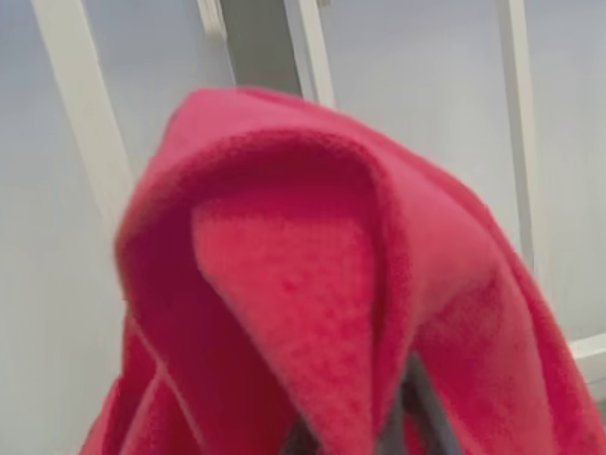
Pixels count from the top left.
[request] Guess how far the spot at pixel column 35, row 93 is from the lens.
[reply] Around 34.6 inches.
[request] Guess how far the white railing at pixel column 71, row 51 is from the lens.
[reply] Around 25.2 inches.
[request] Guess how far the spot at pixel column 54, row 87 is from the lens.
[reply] Around 34.8 inches.
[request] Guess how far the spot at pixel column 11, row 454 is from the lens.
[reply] Around 37.7 inches.
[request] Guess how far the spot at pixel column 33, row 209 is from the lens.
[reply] Around 35.7 inches.
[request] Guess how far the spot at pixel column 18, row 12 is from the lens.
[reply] Around 33.7 inches.
